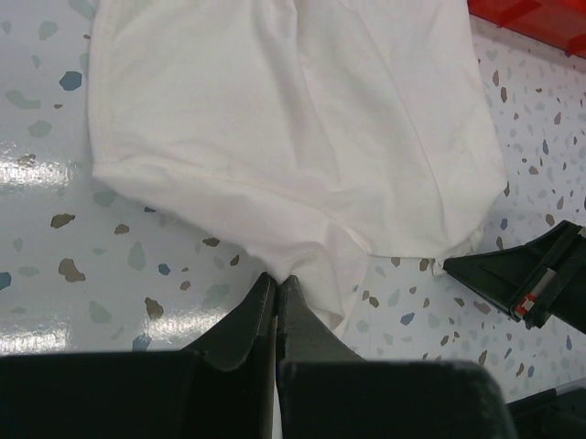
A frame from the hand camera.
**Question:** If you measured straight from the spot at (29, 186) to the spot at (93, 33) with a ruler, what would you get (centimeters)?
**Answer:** 11.9 cm

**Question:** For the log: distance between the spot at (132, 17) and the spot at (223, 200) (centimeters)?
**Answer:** 15.4 cm

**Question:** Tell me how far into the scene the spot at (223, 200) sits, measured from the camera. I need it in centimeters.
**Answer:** 28.1 cm

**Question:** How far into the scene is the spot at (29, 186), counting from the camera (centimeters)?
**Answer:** 23.7 cm

